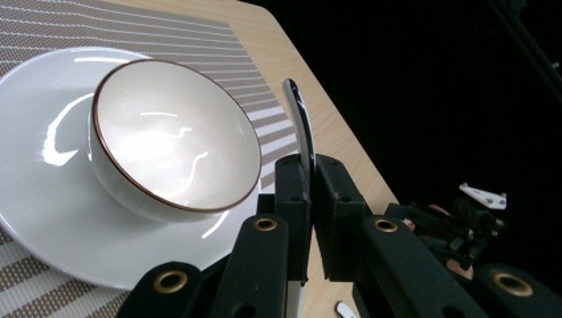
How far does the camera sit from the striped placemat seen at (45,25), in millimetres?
Approximately 231 millimetres.

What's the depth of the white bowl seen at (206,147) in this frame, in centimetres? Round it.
Close to 23 centimetres.

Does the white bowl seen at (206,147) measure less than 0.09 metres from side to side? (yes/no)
no

